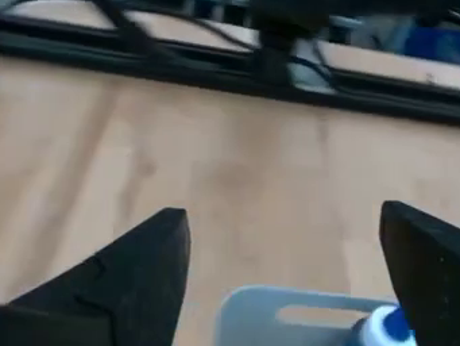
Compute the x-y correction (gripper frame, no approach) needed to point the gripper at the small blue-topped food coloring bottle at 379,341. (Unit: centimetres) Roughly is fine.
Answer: Right 6 centimetres; down 12 centimetres
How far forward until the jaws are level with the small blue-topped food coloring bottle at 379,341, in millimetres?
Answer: 80 millimetres
